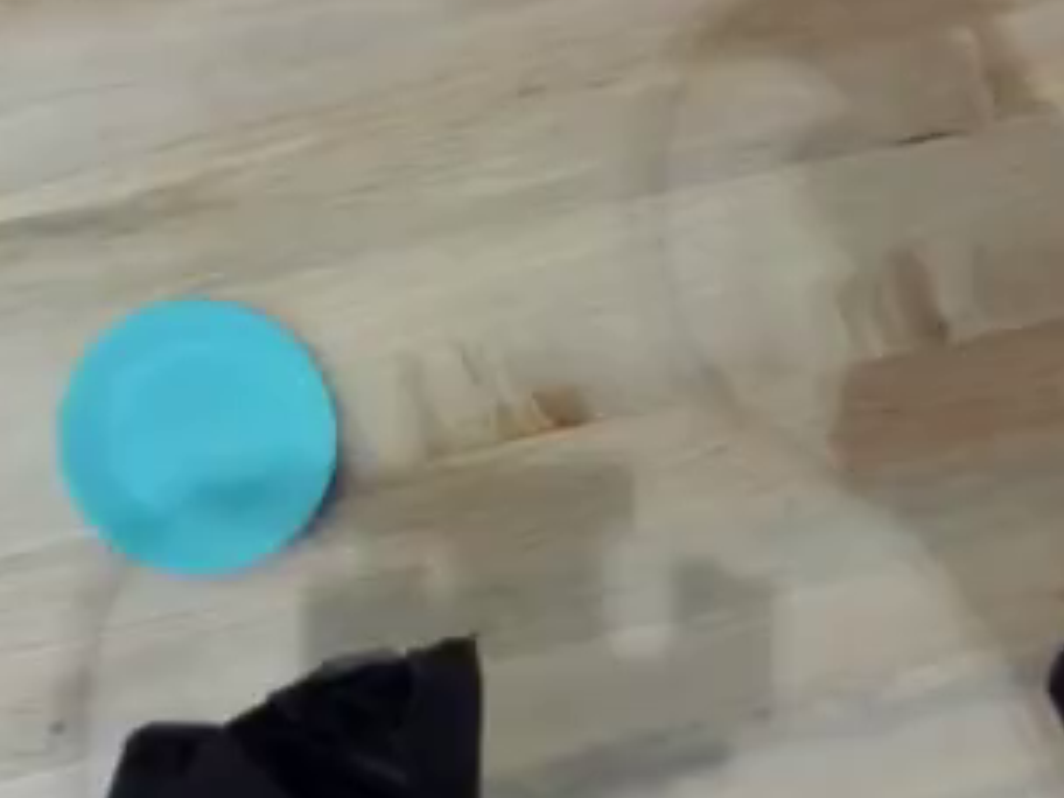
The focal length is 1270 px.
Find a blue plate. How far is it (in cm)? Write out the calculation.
Position in the image: (197, 407)
Endpoints: (61, 437), (334, 437)
Apparent size = 334 - 61 = 273 px
Real size ~ 11.4 cm
Depth = focal length * real size / apparent size = 1270 * 11.4 / 273 = 53.0 cm
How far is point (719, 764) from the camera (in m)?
0.559
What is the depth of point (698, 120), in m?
0.557
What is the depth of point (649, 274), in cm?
55.6
